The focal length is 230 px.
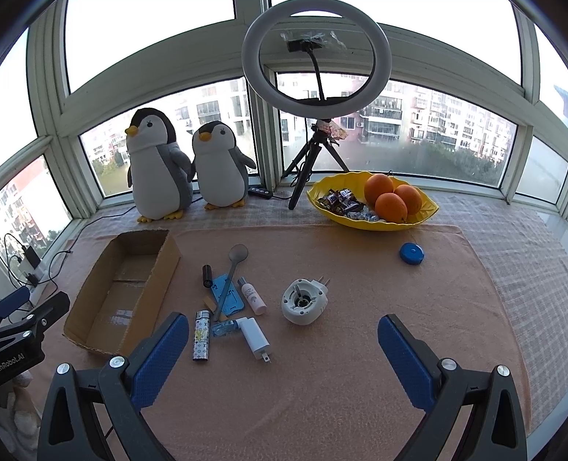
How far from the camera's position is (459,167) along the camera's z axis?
1.869 ft

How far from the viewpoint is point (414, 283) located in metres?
0.341

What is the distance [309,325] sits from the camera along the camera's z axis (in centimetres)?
30.3

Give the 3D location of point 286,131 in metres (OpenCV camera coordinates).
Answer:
(0.008, -0.258, 0.550)

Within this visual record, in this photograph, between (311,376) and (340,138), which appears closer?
(311,376)

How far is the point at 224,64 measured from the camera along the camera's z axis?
0.388 meters

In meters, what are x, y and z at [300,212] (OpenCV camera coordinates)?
(0.039, -0.041, 0.518)

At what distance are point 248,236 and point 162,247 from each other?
0.584 ft

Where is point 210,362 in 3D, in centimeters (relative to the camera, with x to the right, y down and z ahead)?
(-10.2, 18.0, 26.3)

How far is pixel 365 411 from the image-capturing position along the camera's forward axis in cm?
19.6

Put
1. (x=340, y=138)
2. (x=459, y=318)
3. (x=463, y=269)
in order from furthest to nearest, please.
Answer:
(x=340, y=138) > (x=463, y=269) > (x=459, y=318)

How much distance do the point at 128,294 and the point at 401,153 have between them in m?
0.762

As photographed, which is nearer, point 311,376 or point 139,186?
point 311,376

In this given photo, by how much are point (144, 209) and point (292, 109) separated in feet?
1.467

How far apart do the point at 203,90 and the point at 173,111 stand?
102 millimetres

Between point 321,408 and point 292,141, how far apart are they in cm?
57.6

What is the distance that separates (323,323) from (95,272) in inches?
17.49

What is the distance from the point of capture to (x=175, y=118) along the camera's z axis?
0.512 metres

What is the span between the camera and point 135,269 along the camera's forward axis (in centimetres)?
40.1

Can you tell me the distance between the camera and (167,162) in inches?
19.08

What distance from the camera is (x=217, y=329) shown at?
282mm

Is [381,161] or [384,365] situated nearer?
[384,365]

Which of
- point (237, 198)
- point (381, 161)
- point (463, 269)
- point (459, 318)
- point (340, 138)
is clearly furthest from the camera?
point (381, 161)
